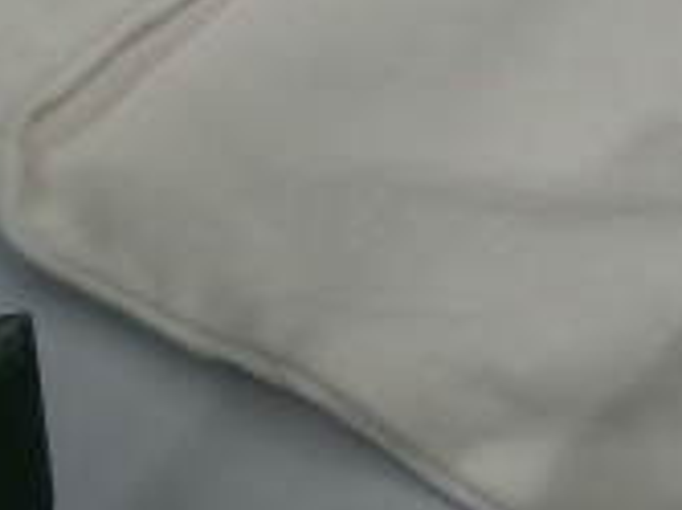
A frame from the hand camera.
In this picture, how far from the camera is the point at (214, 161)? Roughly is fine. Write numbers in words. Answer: One hundred thirty-nine millimetres
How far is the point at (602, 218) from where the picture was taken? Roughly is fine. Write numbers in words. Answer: One hundred forty-four millimetres
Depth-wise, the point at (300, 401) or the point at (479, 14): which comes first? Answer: The point at (300, 401)
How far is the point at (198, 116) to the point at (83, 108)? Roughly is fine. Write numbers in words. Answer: Seventeen millimetres
